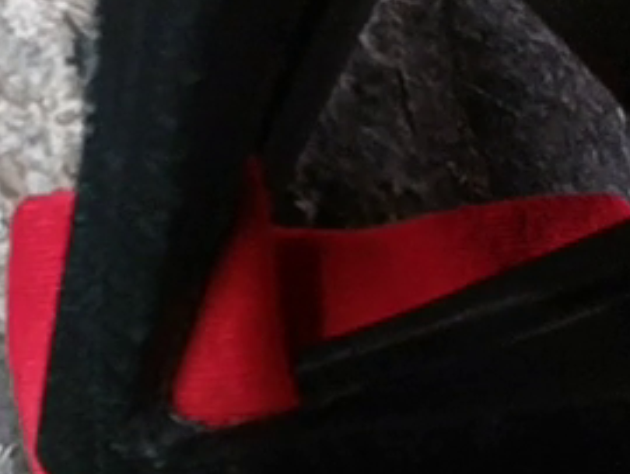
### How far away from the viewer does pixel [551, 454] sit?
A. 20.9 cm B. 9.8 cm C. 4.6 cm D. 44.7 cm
C.

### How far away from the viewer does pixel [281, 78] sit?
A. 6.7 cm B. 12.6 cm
A.

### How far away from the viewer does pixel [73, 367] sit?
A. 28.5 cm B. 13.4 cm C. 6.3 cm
C.

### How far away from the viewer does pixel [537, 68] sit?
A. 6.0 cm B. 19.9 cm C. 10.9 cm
C.

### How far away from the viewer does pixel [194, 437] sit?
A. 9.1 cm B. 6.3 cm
B.

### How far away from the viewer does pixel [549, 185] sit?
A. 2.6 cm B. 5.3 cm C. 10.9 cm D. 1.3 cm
C.

